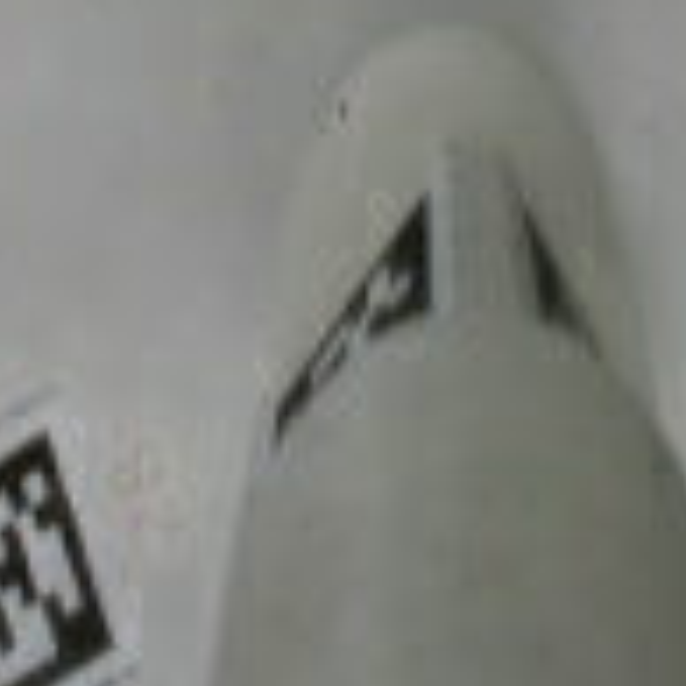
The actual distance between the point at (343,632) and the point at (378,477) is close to 1.0 centimetres.
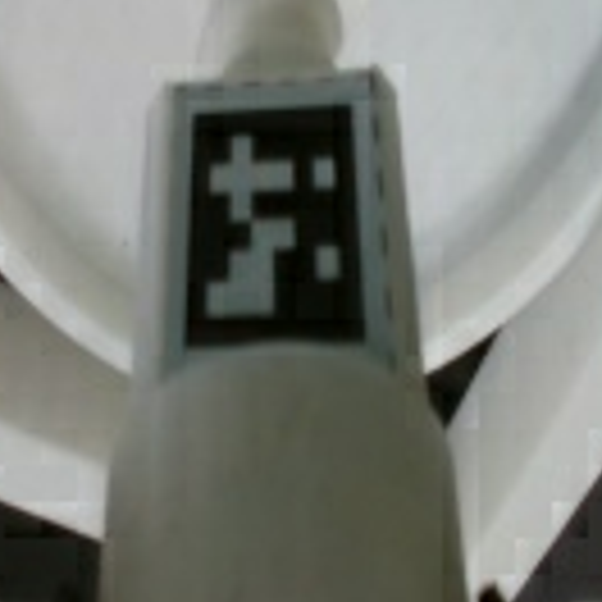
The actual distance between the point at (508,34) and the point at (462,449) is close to 8.4 centimetres.
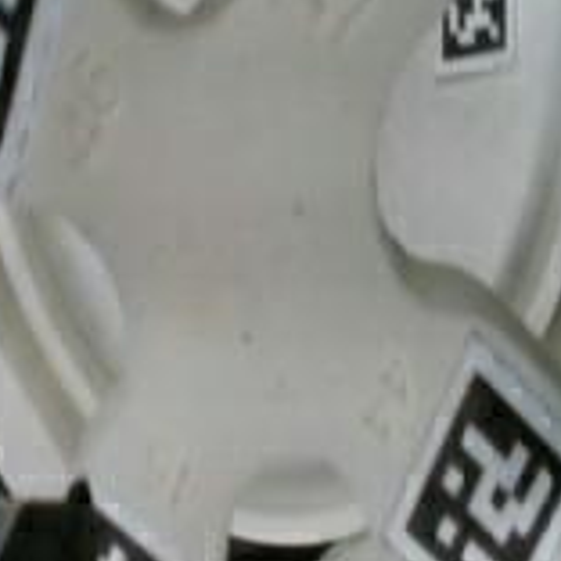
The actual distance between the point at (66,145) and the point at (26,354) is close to 13.2 centimetres.
